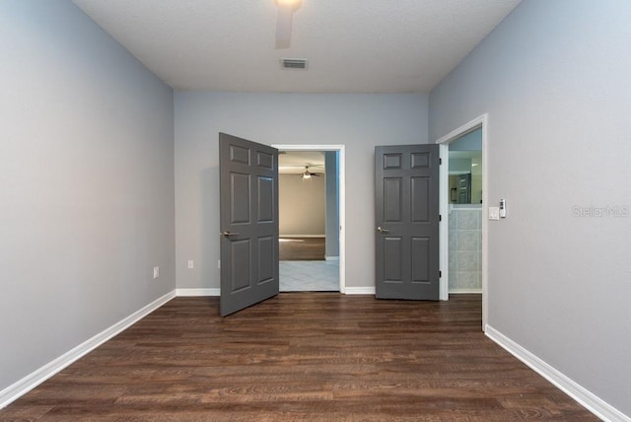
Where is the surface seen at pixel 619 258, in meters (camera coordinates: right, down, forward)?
(1.66, 0.26, 1.57)

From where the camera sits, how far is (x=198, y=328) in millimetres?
2883

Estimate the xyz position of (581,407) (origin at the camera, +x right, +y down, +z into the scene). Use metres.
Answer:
(1.60, 1.18, 1.74)

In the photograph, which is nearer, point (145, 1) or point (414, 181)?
point (145, 1)

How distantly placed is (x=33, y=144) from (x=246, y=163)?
1.89m

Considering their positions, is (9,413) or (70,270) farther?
(70,270)

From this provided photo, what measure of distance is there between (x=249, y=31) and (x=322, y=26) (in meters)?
0.66

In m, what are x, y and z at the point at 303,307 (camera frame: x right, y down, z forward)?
(-0.15, 1.17, 3.50)

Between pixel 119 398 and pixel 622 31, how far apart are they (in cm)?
363

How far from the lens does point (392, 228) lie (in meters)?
3.80

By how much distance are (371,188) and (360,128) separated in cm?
86

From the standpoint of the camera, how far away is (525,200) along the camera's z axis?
224 centimetres

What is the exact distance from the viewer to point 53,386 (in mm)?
1966

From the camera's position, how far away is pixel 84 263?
7.82 ft

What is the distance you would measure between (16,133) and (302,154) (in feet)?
21.4

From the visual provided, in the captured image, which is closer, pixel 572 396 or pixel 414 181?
pixel 572 396

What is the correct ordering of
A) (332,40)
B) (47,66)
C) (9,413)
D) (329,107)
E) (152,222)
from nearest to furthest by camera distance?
(9,413) < (47,66) < (332,40) < (152,222) < (329,107)

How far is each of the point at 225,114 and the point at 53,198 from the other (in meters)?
2.32

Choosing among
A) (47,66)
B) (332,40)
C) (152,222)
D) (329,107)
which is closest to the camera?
(47,66)

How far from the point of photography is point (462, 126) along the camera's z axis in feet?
10.2

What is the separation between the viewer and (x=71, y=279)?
2.26 meters

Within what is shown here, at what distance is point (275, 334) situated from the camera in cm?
274

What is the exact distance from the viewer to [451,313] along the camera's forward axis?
3277 millimetres
